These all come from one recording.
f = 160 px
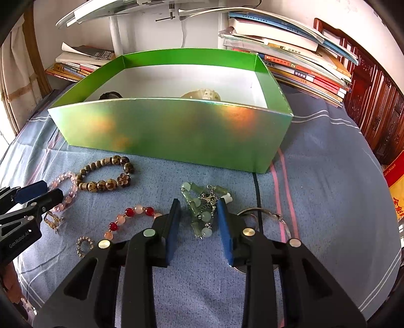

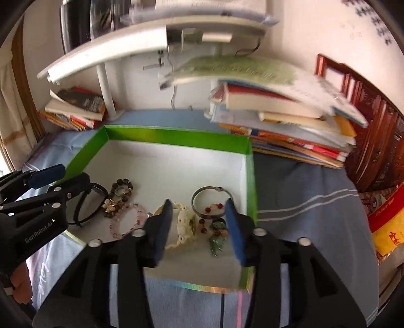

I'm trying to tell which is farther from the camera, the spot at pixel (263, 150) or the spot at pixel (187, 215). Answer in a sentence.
Out of the spot at pixel (263, 150) and the spot at pixel (187, 215), the one further from the camera is the spot at pixel (263, 150).

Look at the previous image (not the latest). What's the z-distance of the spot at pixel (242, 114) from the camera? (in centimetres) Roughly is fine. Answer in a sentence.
The distance from the camera to the spot at pixel (242, 114) is 10 centimetres.

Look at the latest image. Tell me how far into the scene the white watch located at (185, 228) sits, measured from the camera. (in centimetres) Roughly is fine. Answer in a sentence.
The white watch located at (185, 228) appears at a camera distance of 16 centimetres.

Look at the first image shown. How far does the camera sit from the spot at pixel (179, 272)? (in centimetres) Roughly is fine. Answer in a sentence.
The distance from the camera to the spot at pixel (179, 272) is 10 centimetres.

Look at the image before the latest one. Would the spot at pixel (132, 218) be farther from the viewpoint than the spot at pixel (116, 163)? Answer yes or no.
No.

